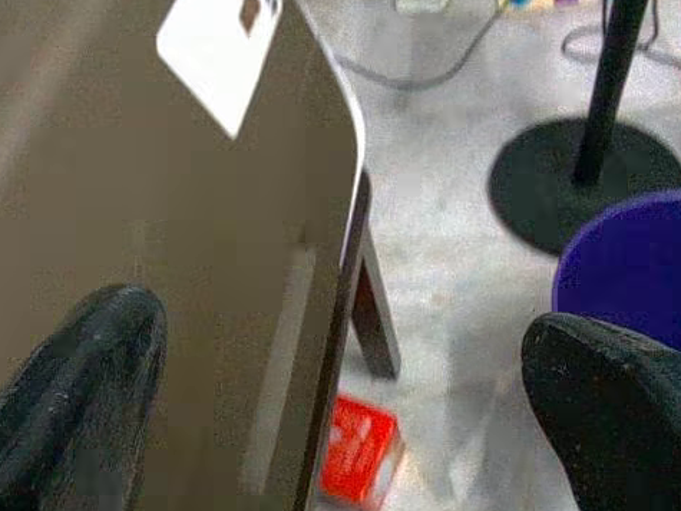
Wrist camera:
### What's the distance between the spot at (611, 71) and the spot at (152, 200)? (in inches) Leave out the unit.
29.0

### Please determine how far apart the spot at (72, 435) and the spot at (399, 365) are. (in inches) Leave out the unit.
30.6

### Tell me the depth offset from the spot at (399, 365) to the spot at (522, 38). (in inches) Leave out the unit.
13.0

